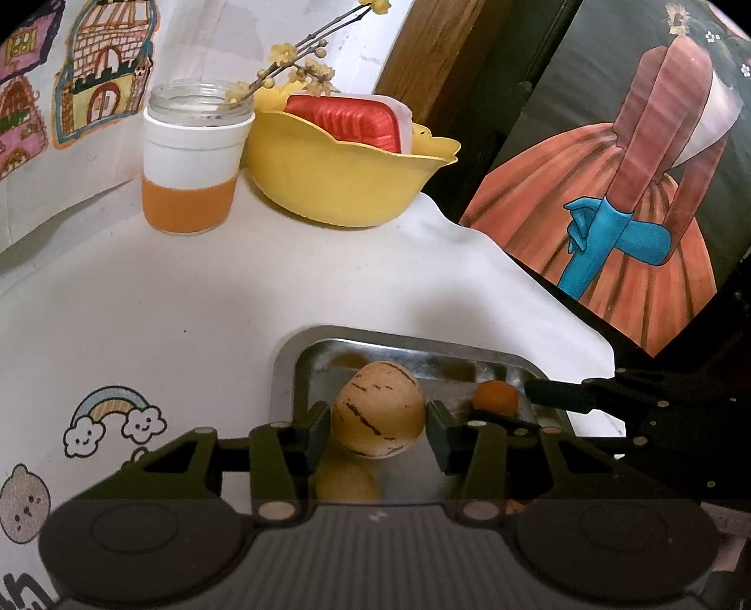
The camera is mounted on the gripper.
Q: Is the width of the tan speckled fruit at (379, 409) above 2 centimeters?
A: Yep.
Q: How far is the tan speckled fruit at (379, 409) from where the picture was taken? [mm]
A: 145
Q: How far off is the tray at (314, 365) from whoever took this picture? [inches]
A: 7.9
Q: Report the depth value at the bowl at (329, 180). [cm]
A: 25.2
